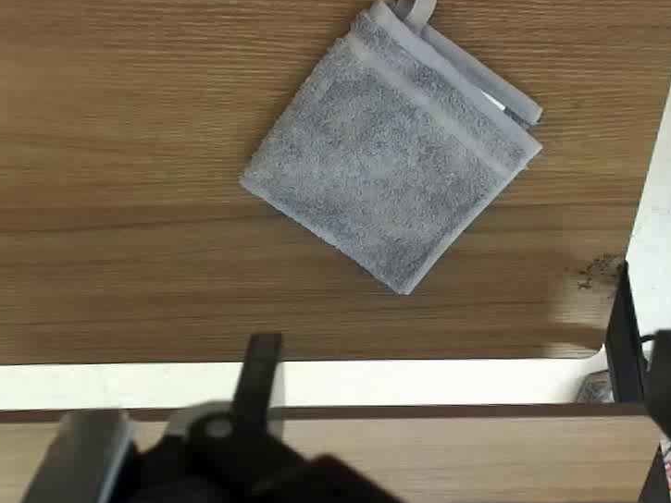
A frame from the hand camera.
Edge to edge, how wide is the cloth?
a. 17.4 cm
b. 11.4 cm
a. 17.4 cm

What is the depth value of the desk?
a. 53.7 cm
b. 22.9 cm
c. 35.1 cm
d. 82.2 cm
a. 53.7 cm

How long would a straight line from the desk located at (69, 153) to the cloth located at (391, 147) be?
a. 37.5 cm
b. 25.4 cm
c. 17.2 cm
b. 25.4 cm

